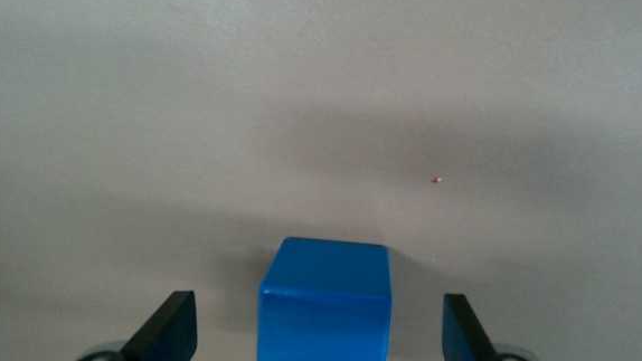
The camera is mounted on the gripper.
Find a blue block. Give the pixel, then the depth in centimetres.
<324, 331>, 16 cm
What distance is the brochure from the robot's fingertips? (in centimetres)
Brochure not found
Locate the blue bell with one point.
No blue bell in view
